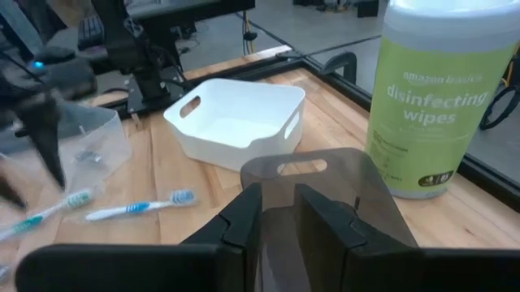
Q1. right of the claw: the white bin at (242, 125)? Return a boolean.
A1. false

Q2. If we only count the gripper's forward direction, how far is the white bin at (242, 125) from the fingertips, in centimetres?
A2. about 37.5 centimetres

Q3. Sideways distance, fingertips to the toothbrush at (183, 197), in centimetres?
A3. left: 11.2 centimetres

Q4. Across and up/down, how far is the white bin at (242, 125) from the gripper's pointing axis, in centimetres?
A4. left: 4.0 centimetres; down: 7.8 centimetres

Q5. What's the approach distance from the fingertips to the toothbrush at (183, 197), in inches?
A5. about 8.4 inches

